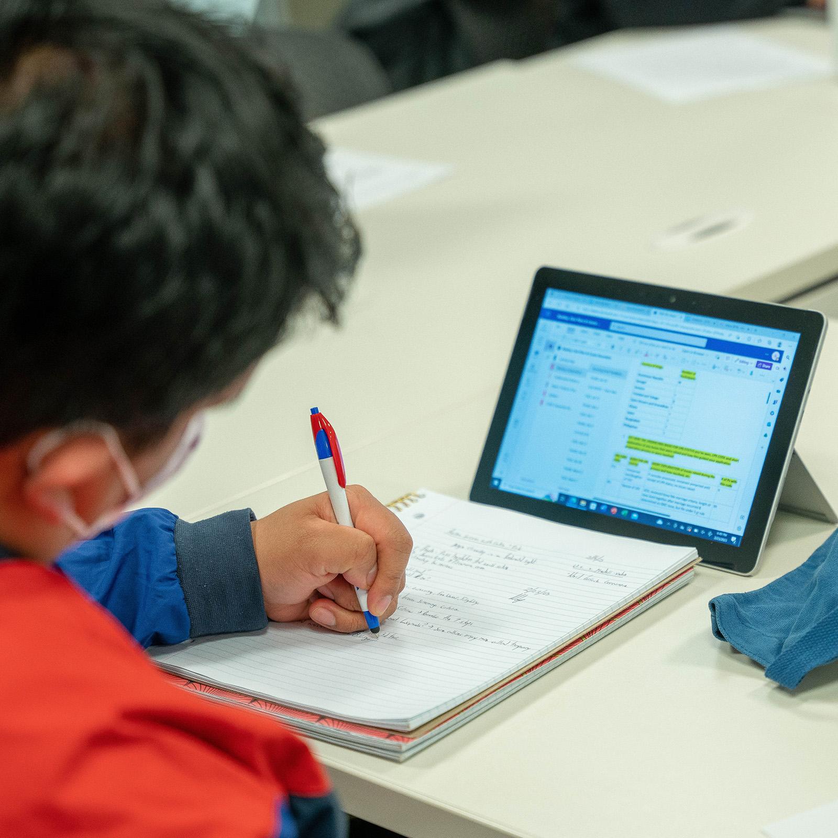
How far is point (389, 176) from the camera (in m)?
2.868
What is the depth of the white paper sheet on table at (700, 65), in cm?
346.5
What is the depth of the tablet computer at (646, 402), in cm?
196.9
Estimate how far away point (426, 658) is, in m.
1.868
